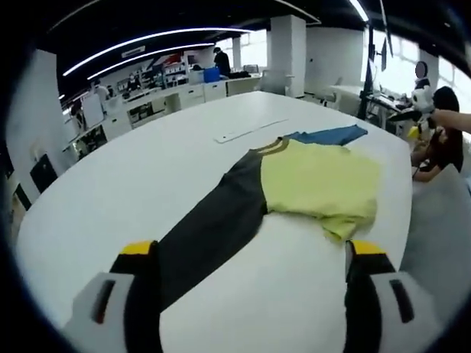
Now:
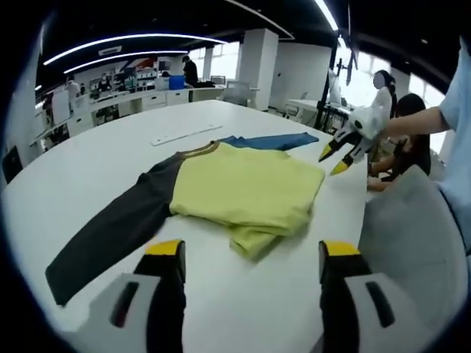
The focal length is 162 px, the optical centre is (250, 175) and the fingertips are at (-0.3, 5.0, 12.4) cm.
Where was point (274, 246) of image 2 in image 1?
[353, 232]
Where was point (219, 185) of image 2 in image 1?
[303, 182]
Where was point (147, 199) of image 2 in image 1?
[240, 200]
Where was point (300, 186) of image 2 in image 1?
[366, 180]
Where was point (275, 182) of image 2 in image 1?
[346, 177]
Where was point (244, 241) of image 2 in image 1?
[337, 230]
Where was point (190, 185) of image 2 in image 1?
[277, 183]
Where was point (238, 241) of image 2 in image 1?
[332, 230]
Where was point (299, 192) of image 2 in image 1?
[367, 185]
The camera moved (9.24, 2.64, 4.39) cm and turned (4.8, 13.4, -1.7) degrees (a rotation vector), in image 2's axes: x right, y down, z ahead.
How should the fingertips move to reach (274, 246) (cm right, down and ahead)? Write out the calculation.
Match in image 1: (353, 232)
Lens distortion: too large to triangulate
Depth: about 21.7 cm
Right of the camera: about 3.6 cm
Down from the camera: about 10.4 cm
Offset = (right, down, depth) - fingertips = (3.6, 10.4, 21.7) - (-0.3, 5.0, 12.4) = (3.9, 5.4, 9.3) cm
Between the fingers? no
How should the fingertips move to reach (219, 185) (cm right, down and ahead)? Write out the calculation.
Match in image 1: (303, 182)
Lens distortion: too large to triangulate
Depth: about 30.7 cm
Right of the camera: about -6.0 cm
Down from the camera: about 2.0 cm
Offset = (right, down, depth) - fingertips = (-6.0, 2.0, 30.7) - (-0.3, 5.0, 12.4) = (-5.7, -3.0, 18.3) cm
Between the fingers? no
